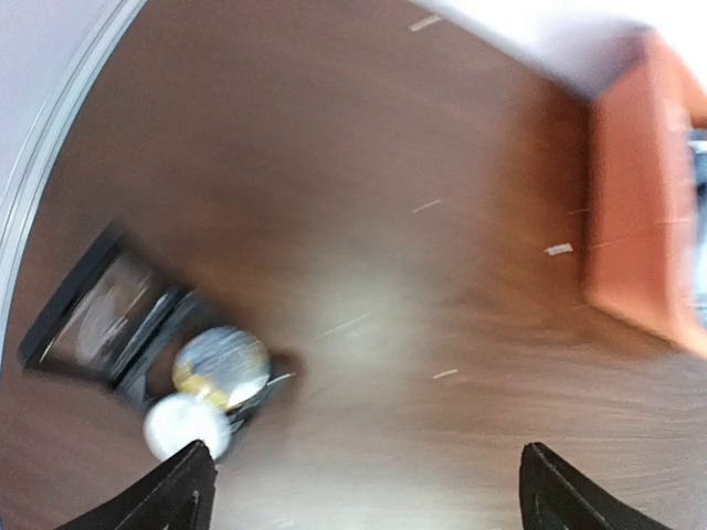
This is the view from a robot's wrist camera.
### Suppose two copies of the pale disc slid sideways at the same speed in opposite directions. Which way, right or left, is the one that exits the photo last going?
right

### Would a small leftward step of the gripper, as seen by the wrist camera, shrink its side-to-side gap to the pale disc?
yes

